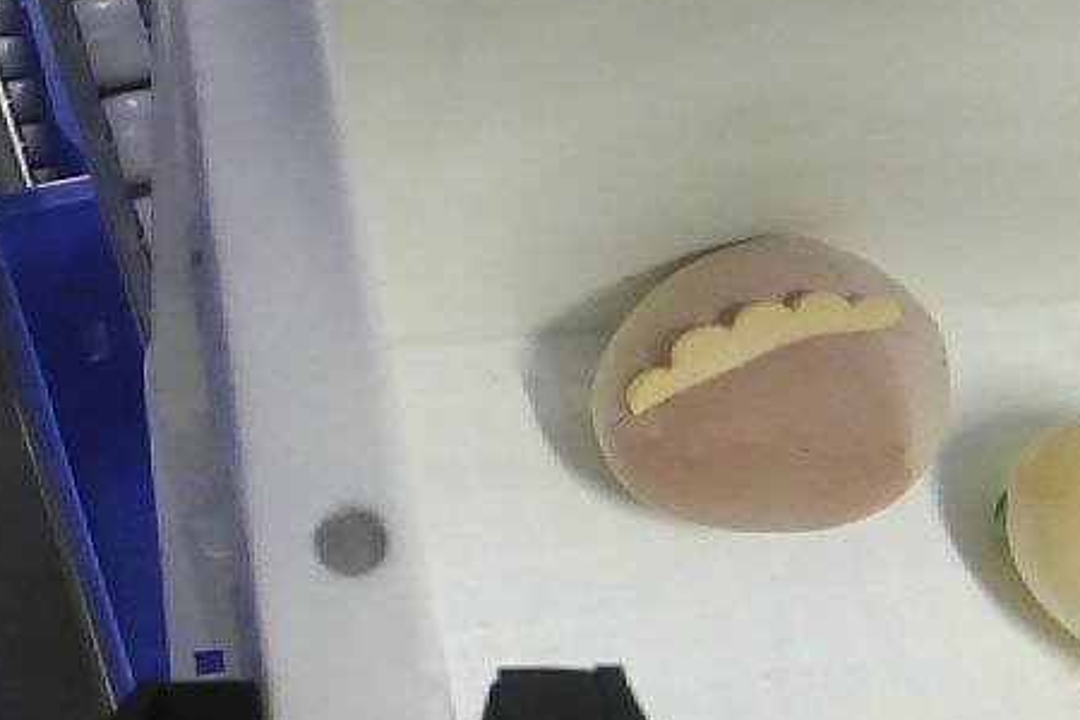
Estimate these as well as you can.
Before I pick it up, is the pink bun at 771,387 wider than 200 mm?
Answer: no
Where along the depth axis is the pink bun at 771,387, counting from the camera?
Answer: I'd say 29.2 cm.
